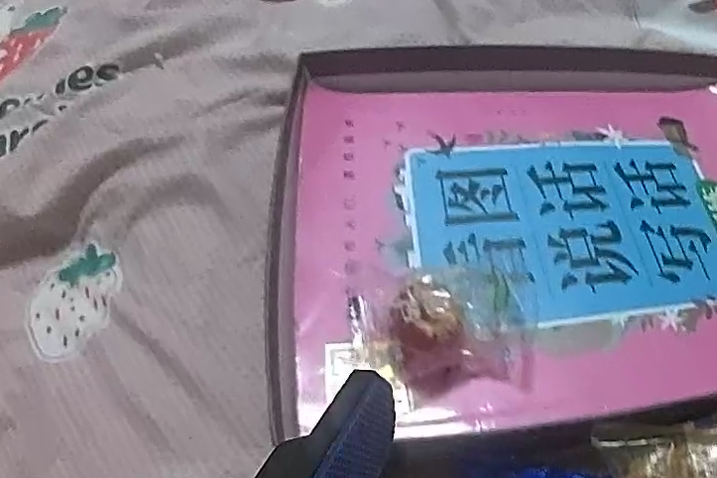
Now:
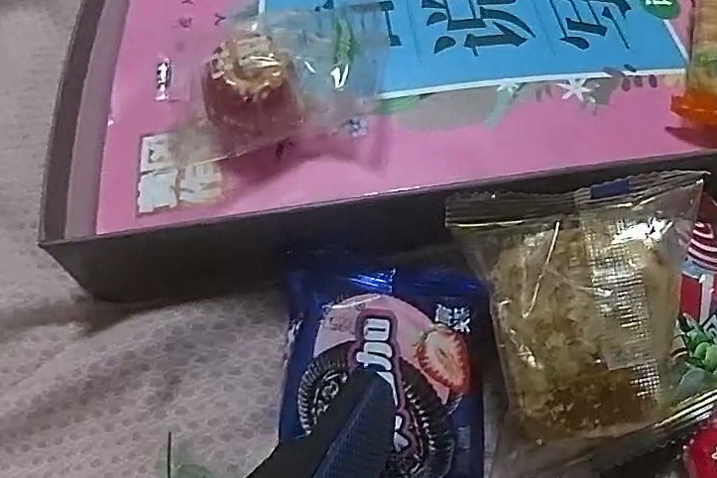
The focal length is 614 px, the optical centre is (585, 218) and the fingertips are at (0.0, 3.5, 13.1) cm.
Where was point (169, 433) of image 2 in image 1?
out of view
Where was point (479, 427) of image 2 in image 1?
out of view
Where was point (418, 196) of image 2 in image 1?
[570, 423]
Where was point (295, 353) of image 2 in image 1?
out of view
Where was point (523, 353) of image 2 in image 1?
out of view
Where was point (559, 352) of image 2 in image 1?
out of view
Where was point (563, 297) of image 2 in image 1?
out of view
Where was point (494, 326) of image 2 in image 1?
out of view
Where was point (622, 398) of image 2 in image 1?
out of view
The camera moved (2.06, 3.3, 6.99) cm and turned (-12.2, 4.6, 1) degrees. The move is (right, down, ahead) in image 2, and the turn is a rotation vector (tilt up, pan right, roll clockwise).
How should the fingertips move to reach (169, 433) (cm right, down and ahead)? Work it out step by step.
Same point in image 1: out of view, so can't triangulate
Depth: about 12.6 cm
Right of the camera: about -10.9 cm
Down from the camera: about 5.6 cm
Offset = (right, down, depth) - fingertips = (-10.9, 5.6, 12.6) - (0.0, 3.5, 13.1) = (-10.9, 2.1, -0.5) cm
Between the fingers? no
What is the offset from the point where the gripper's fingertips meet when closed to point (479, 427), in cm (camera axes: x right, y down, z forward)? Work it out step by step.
Same point in image 1: out of view, so can't triangulate
Depth: about 13.9 cm
Right of the camera: about -2.5 cm
Down from the camera: about 5.0 cm
Offset = (right, down, depth) - fingertips = (-2.5, 5.0, 13.9) - (0.0, 3.5, 13.1) = (-2.5, 1.5, 0.8) cm
Between the fingers? maybe
